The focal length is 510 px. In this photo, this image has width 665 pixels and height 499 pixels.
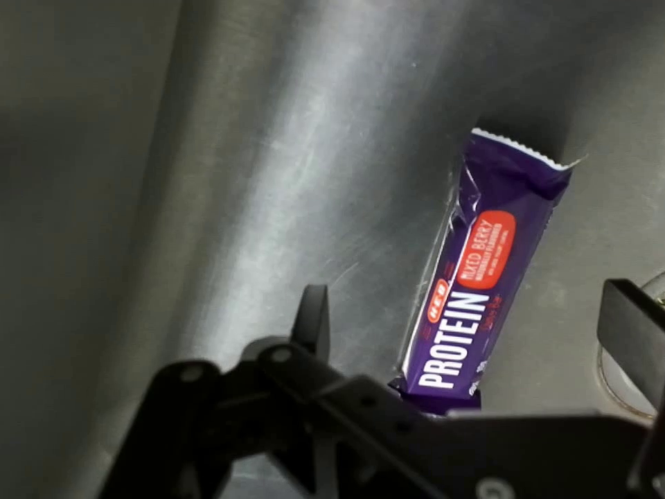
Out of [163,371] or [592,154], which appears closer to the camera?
[163,371]

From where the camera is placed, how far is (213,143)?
185 millimetres

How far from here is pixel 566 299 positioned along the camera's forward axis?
237 millimetres

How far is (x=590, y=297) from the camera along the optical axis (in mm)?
237

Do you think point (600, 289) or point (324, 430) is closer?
point (324, 430)

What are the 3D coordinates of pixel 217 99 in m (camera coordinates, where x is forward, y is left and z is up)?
(0.176, 0.039, 0.051)

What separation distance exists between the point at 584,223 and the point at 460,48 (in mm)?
96

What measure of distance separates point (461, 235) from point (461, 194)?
0.02 metres

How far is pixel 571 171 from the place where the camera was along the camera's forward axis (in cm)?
19.9

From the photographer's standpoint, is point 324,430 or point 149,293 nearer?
point 324,430

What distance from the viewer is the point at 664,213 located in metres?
0.21

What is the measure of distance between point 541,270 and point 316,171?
11.4cm

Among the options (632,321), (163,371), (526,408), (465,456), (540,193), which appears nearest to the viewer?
(465,456)

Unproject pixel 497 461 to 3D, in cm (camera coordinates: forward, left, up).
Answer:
(7.6, -2.5, -3.3)

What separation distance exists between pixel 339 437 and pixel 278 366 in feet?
0.09

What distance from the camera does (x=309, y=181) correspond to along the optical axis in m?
0.20

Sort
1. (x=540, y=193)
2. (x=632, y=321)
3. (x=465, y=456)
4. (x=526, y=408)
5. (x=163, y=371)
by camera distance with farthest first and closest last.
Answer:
(x=526, y=408) → (x=540, y=193) → (x=632, y=321) → (x=163, y=371) → (x=465, y=456)

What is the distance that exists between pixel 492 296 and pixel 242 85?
0.432ft

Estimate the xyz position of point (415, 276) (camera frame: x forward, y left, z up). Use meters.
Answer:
(0.229, -0.038, -0.012)

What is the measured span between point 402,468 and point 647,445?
0.04 m

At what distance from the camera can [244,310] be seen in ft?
0.76

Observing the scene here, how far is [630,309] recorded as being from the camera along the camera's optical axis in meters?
0.14

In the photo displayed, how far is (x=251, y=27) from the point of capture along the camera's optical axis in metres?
0.16
